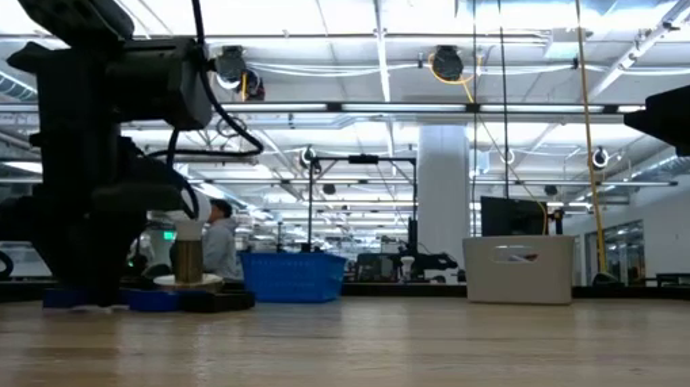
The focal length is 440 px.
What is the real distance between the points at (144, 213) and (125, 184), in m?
0.024
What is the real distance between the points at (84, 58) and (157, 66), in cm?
6.9
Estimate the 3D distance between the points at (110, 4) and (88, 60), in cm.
5.7
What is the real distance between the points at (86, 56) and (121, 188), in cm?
13.5
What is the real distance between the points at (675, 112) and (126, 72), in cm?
45.0
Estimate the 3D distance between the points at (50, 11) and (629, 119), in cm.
50.6
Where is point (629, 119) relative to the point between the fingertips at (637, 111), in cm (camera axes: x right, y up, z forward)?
0.4, -0.2, 2.2
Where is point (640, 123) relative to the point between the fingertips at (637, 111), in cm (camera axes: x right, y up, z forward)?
1.4, -0.6, 2.1
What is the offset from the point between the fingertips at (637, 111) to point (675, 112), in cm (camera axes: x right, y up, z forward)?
1.4, -1.0, -3.3
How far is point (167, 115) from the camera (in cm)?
37.3
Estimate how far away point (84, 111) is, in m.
0.359
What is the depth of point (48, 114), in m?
0.353
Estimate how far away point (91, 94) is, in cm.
36.2
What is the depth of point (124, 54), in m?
0.358
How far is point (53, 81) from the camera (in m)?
0.352
